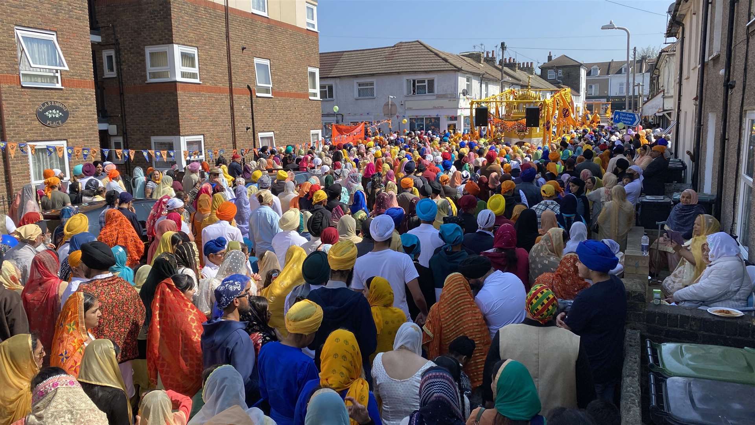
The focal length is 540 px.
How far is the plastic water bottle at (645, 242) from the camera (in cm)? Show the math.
Endpoints: (645, 233), (644, 256)
True size ≈ 25.3 cm
Size in pixels = √((645 − 644)² + (256 − 233)²) = 23 px
Distance = focal length × true size ÷ size in pixels = 540 × 25.3 ÷ 23 = 594.0 cm
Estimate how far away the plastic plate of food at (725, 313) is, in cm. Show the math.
Endpoints: (706, 310), (744, 314)
True size ≈ 30.2 cm
Size in pixels = √((744 − 706)² + (314 − 310)²) = 38 px
Distance = focal length × true size ÷ size in pixels = 540 × 30.2 ÷ 38 = 429.2 cm
